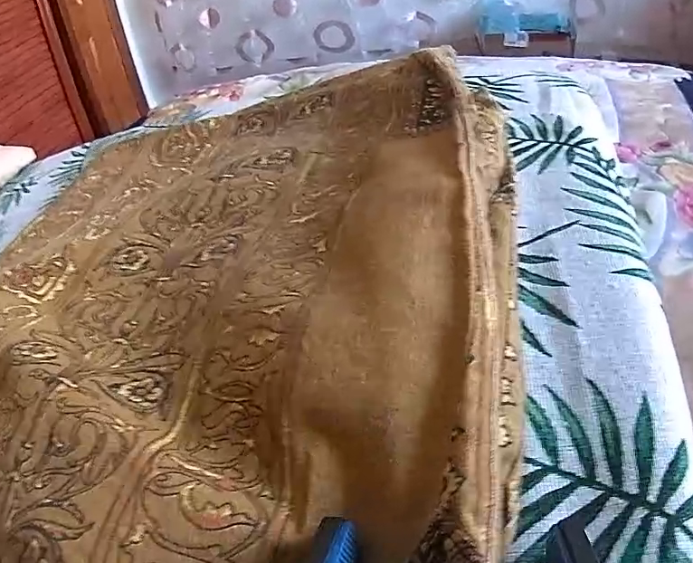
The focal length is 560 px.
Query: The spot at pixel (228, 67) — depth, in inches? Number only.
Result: 84.5
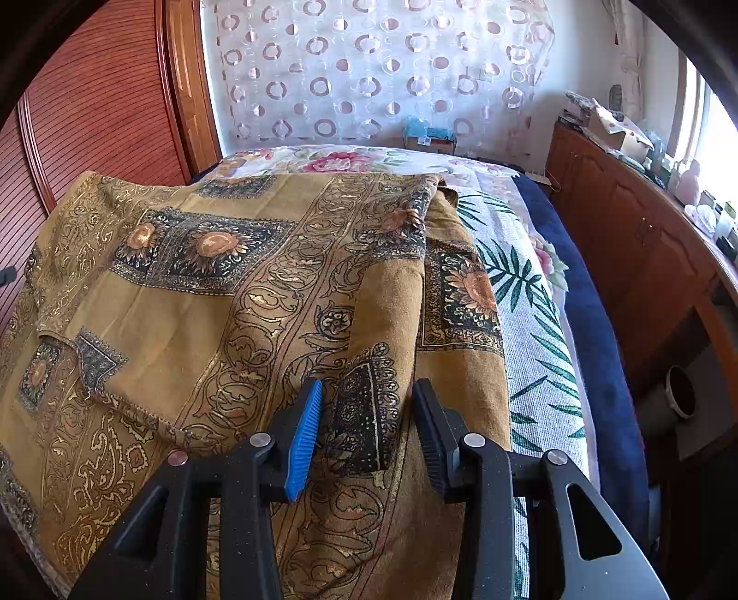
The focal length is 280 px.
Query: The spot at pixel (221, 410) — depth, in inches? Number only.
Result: 4.9
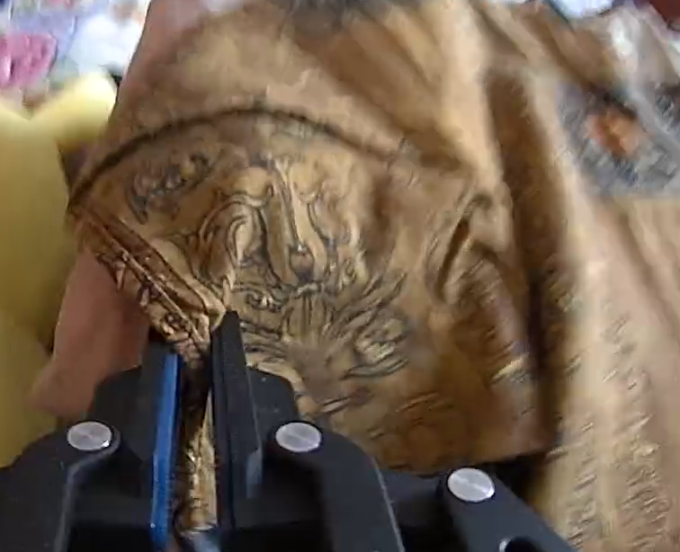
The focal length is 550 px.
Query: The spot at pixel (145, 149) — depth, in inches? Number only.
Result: 6.3
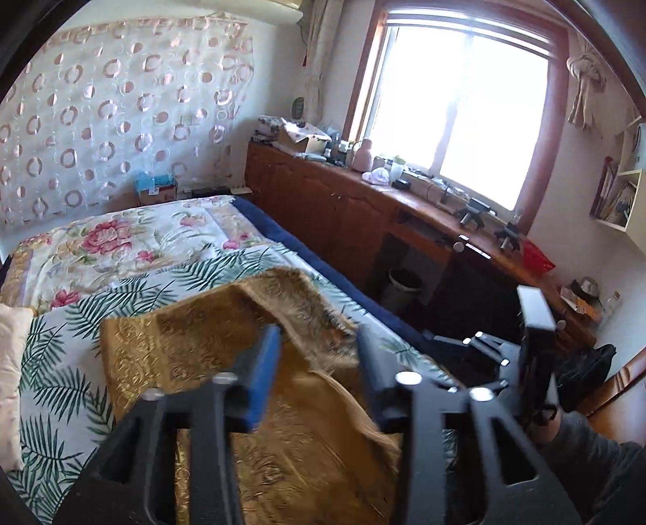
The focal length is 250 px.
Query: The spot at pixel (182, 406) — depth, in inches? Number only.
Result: 2.5
